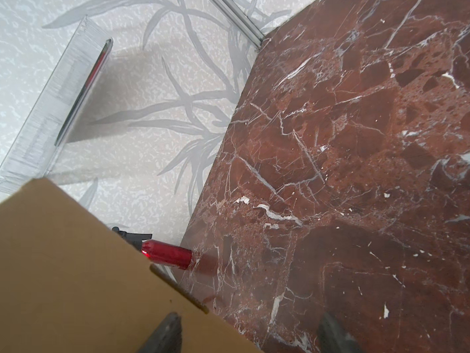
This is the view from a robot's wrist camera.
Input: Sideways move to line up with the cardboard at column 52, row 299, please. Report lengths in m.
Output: Just about 0.068 metres to the left.
